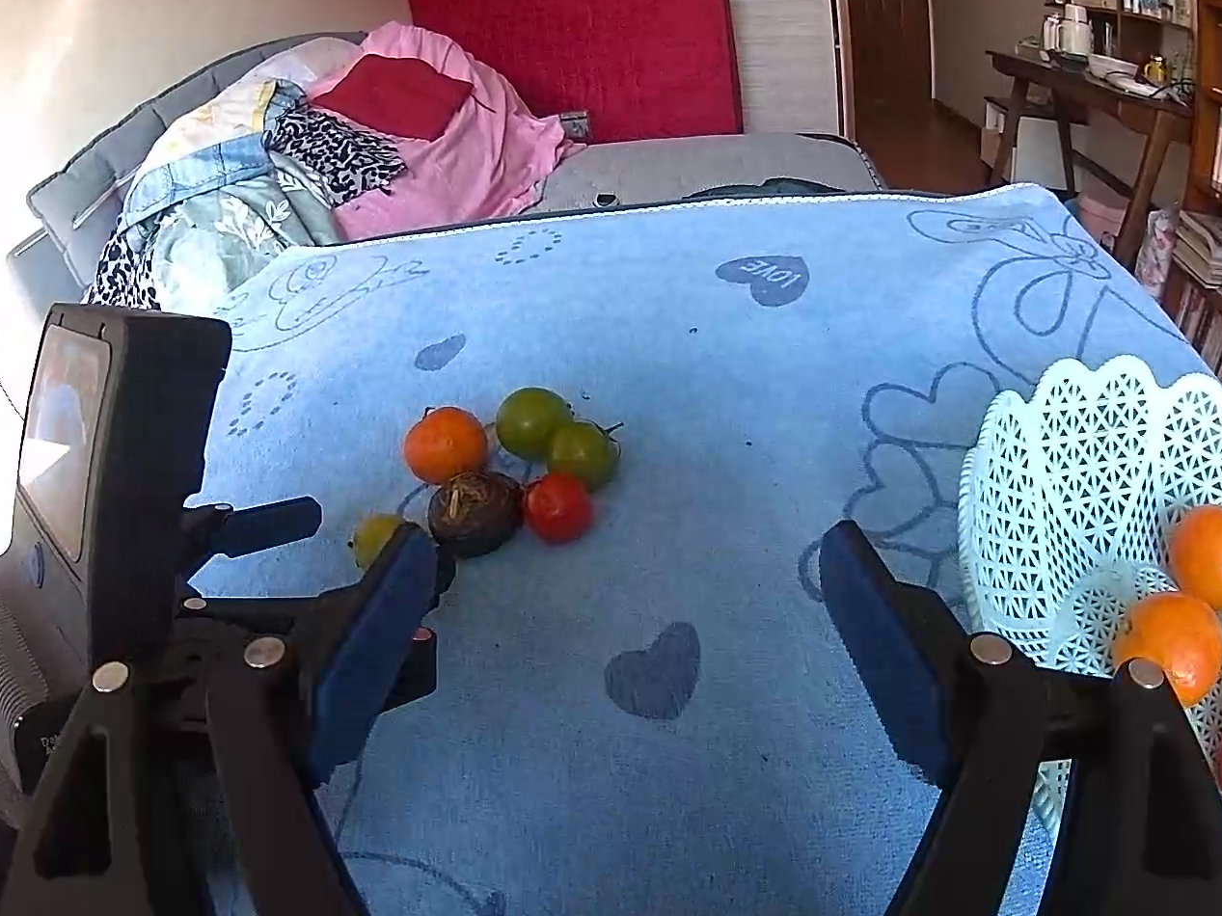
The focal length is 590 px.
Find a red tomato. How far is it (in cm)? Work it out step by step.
Location: (556, 502)
Edge pixels: (558, 473), (558, 543)
Size in pixels = 543 − 473 = 70 px
Actual size ≈ 2.7 cm
Depth = focal length × actual size / size in pixels = 590 × 2.7 / 70 = 22.8 cm
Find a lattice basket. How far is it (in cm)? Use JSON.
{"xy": [1075, 481], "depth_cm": 16.9}
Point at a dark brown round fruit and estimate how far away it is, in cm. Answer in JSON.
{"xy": [475, 511], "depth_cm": 22.5}
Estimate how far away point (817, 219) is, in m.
0.459
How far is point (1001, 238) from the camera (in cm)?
36.2
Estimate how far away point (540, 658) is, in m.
0.190
